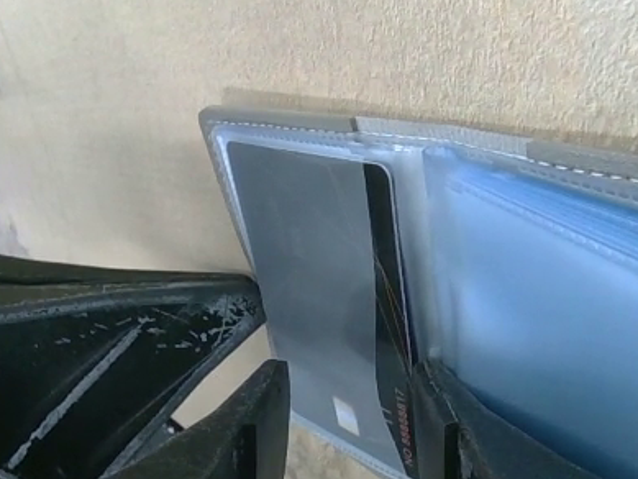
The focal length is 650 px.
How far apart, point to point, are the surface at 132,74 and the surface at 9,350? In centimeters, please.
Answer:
They're about 10.0 centimeters apart.
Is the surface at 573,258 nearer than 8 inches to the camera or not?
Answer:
yes
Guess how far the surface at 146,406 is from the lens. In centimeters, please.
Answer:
The camera is 18.0 centimeters from the surface at 146,406.
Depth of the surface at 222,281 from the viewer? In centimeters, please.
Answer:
Its depth is about 18.2 centimeters.
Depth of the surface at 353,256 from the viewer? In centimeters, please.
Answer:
Close to 14.6 centimeters.
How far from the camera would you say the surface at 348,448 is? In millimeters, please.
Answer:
I'd say 184 millimeters.
